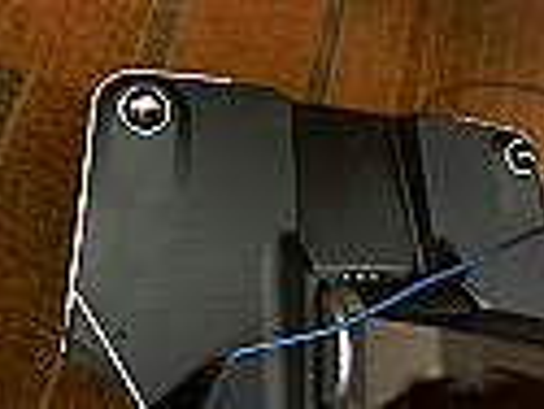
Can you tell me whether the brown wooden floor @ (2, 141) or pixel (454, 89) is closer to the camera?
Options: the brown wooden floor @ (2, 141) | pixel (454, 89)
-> the brown wooden floor @ (2, 141)
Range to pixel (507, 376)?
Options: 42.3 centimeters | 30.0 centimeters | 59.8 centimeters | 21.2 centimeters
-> 21.2 centimeters
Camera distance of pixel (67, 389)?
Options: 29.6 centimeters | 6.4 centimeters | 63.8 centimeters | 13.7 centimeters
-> 63.8 centimeters
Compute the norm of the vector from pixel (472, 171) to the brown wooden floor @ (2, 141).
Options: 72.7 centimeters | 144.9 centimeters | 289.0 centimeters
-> 72.7 centimeters
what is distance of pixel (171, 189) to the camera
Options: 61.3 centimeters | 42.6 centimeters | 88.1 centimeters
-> 42.6 centimeters
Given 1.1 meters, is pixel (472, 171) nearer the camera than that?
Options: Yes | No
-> Yes
